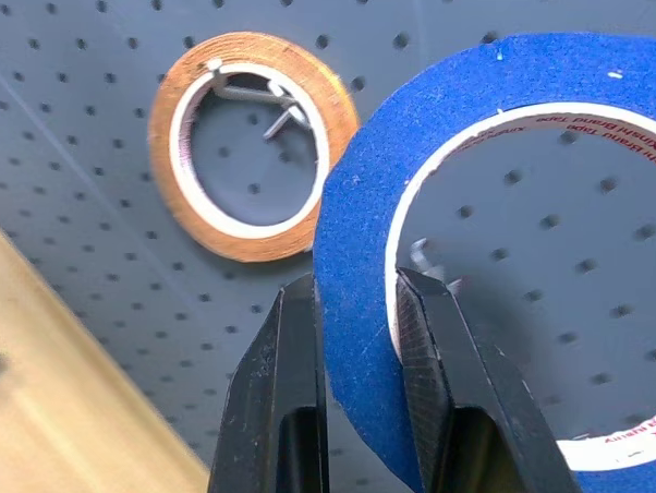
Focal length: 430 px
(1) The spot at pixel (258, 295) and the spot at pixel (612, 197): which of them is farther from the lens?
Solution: the spot at pixel (258, 295)
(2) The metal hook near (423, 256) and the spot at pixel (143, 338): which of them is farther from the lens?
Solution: the spot at pixel (143, 338)
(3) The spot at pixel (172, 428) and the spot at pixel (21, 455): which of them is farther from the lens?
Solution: the spot at pixel (172, 428)
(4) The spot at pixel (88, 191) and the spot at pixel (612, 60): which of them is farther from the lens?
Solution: the spot at pixel (88, 191)
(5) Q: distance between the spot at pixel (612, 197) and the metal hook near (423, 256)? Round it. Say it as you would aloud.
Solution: seven centimetres
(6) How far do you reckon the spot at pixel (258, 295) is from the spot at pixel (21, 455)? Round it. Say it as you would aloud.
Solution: eighteen centimetres
